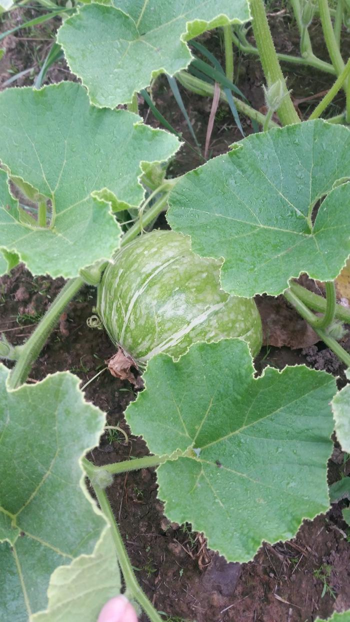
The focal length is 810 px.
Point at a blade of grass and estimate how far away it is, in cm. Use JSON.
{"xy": [223, 86], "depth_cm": 110.8}
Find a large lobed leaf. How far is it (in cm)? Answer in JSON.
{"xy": [236, 444], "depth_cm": 81.9}
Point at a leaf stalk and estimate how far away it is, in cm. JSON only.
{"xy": [209, 92], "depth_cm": 112.6}
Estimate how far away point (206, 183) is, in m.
0.877
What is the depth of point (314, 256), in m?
0.819
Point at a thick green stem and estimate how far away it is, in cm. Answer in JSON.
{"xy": [63, 303], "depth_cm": 92.2}
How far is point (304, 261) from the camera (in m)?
0.821
